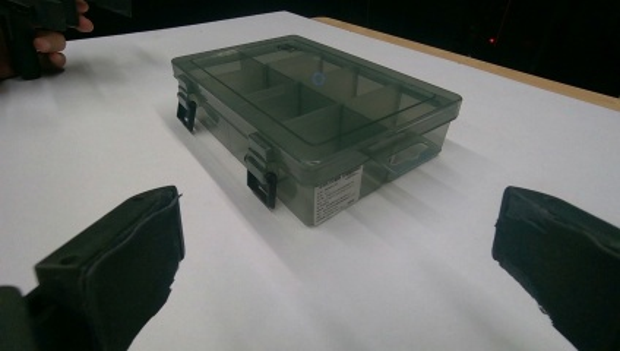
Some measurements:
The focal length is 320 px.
(1) Given the point at <410, 258> and the point at <389, 182>, return the one farther from the camera.
Solution: the point at <389, 182>
(2) Can you see whether the point at <164, 274> or the point at <34, 211> is farther from the camera?
Solution: the point at <34, 211>
(3) Which is the more faraway one, the point at <256, 208> or the point at <266, 315>?
Solution: the point at <256, 208>
(4) How far off is the point at <446, 92> from whoever took this picture?
Solution: 220 mm
